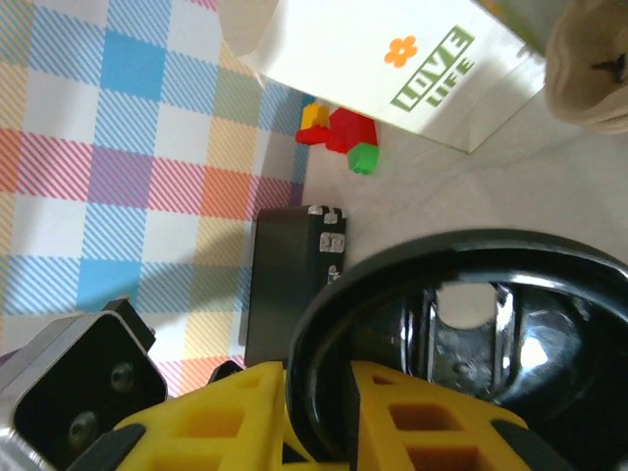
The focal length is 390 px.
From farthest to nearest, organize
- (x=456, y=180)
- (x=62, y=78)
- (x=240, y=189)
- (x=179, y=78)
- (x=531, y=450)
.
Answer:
(x=240, y=189), (x=179, y=78), (x=62, y=78), (x=456, y=180), (x=531, y=450)

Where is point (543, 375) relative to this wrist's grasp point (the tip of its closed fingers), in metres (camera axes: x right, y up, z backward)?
(0.059, -0.001, -0.005)

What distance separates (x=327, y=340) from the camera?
83mm

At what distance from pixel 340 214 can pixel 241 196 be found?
0.754ft

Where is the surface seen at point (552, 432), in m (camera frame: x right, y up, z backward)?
(0.065, -0.052, -0.102)

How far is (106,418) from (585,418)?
13.3 cm

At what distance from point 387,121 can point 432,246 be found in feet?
0.97

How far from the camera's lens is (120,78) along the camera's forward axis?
0.58 m

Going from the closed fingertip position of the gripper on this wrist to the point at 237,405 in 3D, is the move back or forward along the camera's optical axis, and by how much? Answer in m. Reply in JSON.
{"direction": "back", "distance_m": 0.023}

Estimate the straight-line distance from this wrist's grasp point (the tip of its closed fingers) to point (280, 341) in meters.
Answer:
0.52

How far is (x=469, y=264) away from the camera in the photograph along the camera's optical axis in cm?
7.1

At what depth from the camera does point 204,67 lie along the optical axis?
0.65 meters

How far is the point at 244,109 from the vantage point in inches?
27.61

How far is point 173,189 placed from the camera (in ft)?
2.12

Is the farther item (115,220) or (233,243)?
(233,243)

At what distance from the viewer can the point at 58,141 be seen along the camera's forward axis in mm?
550

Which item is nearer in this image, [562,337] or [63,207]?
[562,337]

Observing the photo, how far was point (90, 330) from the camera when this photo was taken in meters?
0.12

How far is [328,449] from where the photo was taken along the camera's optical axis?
0.344 feet

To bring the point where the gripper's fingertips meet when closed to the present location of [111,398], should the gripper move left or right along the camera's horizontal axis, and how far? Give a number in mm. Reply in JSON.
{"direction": "left", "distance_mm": 63}

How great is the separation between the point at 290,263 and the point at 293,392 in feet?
1.62

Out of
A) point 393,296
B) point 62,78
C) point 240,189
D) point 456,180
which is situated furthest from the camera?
point 240,189

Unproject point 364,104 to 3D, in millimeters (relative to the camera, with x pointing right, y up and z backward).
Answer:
(46, 111, -322)

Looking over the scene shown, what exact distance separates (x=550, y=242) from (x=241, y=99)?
69.6 centimetres

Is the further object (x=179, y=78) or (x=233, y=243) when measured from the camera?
(x=233, y=243)

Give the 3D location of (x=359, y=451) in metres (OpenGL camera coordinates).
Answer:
(0.008, -0.036, -0.065)

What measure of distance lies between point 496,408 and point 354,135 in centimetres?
50.5
